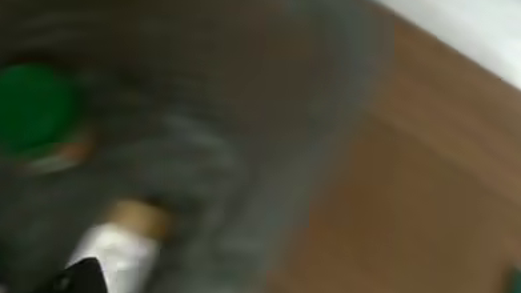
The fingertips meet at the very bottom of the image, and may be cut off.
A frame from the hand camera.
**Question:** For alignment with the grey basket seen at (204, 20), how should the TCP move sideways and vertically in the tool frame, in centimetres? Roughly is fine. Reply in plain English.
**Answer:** Shift 7 cm left and 1 cm up.

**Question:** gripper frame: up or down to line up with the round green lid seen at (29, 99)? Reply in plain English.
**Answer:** Move the gripper down.

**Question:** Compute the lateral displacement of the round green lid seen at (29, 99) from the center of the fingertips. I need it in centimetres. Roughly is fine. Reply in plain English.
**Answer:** Roughly 22 cm left.

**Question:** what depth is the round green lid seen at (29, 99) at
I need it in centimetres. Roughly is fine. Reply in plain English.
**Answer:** About 34 cm.

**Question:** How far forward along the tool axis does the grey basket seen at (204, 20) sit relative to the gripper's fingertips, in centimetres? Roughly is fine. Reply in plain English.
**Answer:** About 23 cm along the axis.

